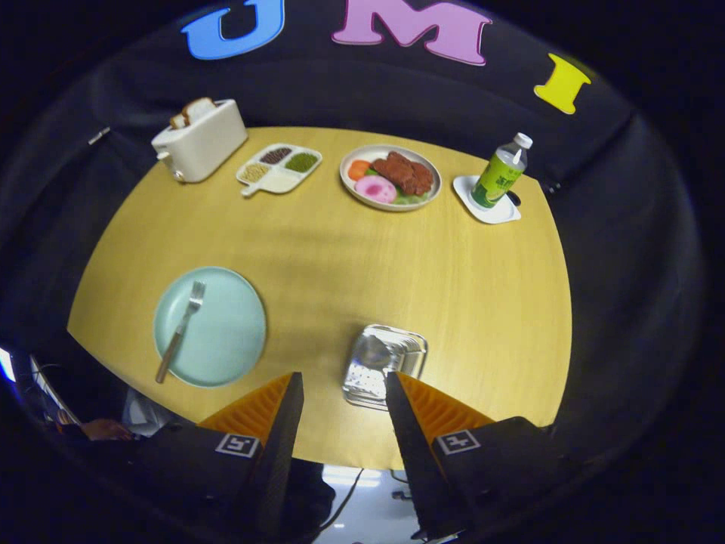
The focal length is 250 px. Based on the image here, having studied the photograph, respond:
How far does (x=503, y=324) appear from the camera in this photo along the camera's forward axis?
350 millimetres

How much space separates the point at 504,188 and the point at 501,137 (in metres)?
0.28

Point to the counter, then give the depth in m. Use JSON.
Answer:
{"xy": [431, 279], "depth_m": 0.378}

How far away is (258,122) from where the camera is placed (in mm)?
555

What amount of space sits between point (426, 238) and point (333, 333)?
236 mm

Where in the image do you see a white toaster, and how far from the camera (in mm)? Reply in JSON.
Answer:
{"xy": [201, 140], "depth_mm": 372}

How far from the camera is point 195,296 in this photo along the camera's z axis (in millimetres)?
331

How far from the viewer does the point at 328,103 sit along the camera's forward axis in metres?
0.48

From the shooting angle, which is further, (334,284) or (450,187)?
(450,187)

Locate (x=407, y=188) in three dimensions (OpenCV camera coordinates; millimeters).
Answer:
(84, -175, 425)

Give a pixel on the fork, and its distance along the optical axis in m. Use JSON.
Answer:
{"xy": [181, 329], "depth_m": 0.307}

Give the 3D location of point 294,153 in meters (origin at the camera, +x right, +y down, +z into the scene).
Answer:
(-0.147, -0.312, 0.487)

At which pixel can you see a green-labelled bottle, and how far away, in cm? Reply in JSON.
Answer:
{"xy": [500, 173], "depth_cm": 34.0}

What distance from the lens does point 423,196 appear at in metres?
0.43

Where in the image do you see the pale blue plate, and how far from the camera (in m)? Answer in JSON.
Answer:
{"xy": [226, 332], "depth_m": 0.317}

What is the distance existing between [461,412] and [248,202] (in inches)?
19.39

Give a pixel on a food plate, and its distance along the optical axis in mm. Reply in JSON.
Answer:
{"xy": [391, 178], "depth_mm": 441}

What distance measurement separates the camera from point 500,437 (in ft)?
0.19

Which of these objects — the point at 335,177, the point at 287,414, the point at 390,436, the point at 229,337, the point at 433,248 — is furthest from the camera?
the point at 335,177

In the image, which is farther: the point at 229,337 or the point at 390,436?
the point at 229,337

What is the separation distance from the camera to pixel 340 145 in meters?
0.53

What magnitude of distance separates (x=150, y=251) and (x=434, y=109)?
2.418ft

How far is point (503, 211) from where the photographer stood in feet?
1.45
